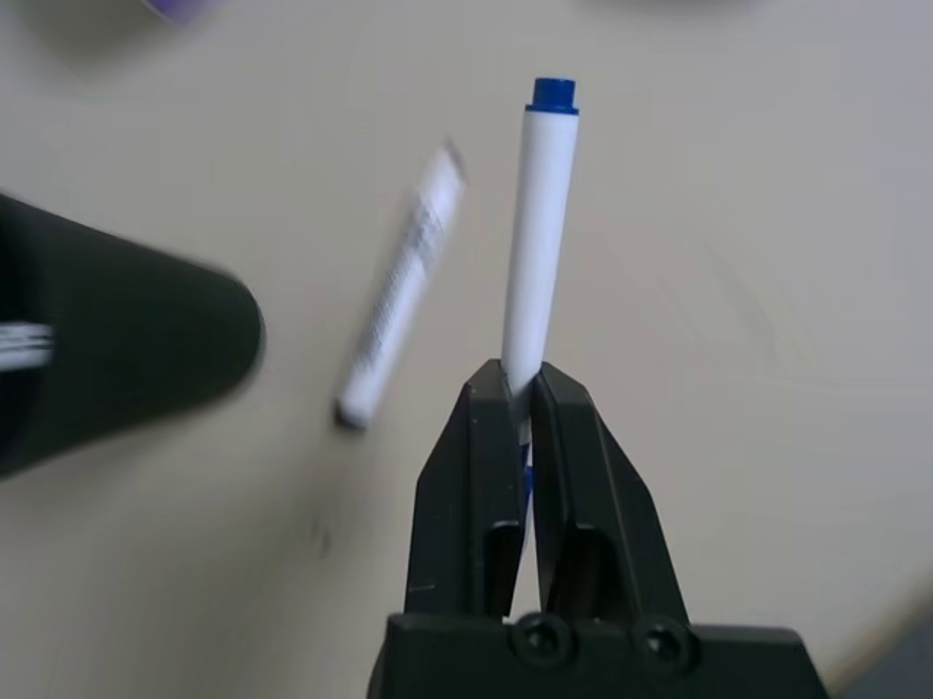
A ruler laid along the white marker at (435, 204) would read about 121mm.
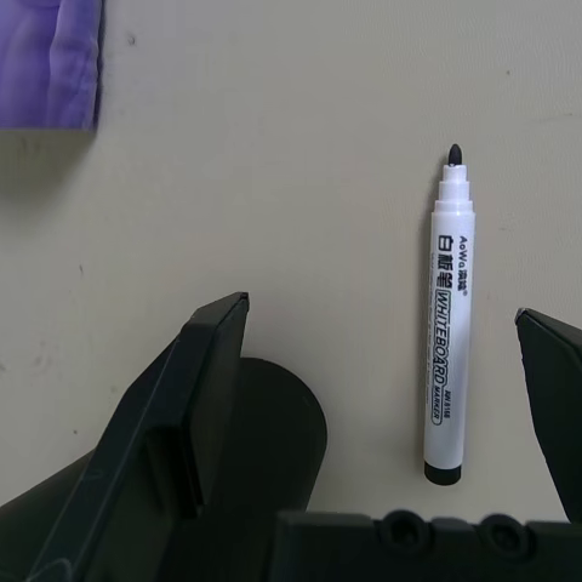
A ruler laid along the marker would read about 123mm.
